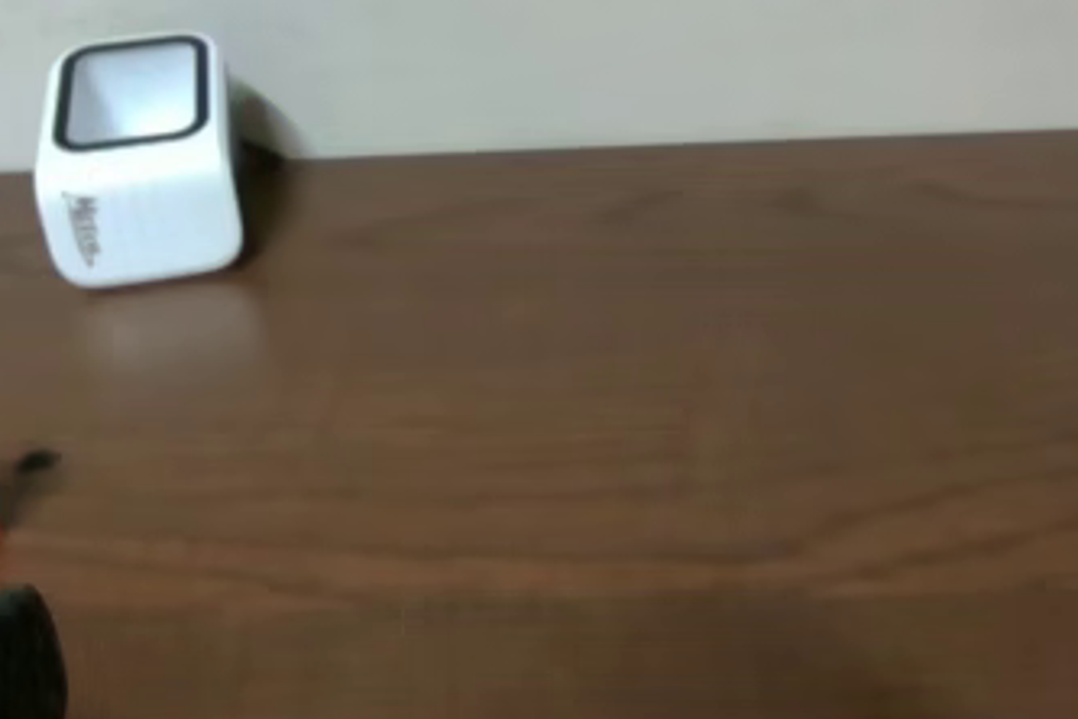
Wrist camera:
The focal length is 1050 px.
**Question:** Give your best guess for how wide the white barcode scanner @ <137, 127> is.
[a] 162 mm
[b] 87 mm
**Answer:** b

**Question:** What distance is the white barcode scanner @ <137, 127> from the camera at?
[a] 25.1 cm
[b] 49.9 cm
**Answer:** b

